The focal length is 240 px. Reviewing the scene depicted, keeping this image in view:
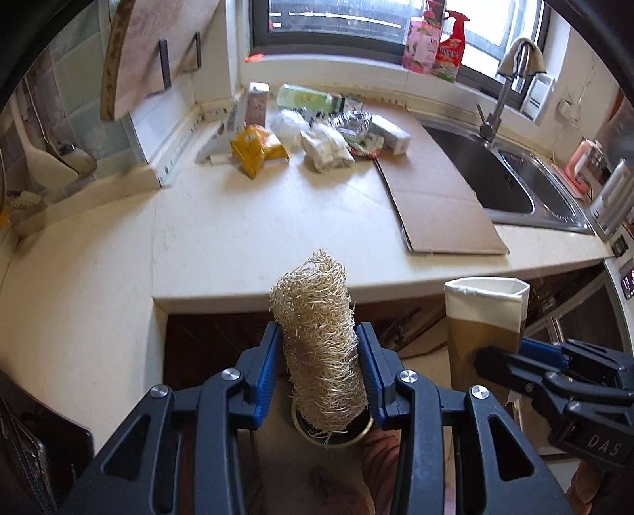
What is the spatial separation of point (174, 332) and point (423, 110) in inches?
31.98

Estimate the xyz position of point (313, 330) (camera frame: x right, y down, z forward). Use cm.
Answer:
(-0.1, 2.6, 9.9)

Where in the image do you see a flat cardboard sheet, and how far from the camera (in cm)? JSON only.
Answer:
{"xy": [436, 190], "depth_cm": 31.7}

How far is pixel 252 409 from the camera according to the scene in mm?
66

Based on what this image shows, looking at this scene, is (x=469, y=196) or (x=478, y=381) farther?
(x=469, y=196)

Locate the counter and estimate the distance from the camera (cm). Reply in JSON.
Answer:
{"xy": [258, 237], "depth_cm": 25.9}

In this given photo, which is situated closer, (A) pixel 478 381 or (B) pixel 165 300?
(A) pixel 478 381

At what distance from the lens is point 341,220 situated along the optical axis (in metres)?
0.279

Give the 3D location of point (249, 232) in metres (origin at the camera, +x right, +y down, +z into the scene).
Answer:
(-0.074, -0.040, 0.262)

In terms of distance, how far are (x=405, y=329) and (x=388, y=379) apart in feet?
1.056

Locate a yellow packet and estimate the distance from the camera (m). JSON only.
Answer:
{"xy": [258, 148], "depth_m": 0.292}

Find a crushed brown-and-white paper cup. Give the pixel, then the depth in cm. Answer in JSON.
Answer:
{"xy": [483, 312], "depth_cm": 11.2}

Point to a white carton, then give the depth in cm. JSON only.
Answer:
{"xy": [390, 134], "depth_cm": 33.5}

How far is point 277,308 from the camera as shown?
11.1 cm

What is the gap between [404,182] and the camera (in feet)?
1.049

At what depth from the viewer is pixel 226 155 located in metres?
0.334

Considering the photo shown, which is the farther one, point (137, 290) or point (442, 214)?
point (442, 214)

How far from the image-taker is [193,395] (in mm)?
67

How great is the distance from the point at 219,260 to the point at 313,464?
0.864 meters

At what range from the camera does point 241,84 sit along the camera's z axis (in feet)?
1.552

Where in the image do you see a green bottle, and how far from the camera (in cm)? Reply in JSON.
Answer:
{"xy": [305, 99], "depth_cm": 40.1}

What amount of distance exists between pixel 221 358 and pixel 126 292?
33.4cm

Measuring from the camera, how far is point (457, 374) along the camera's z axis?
130mm
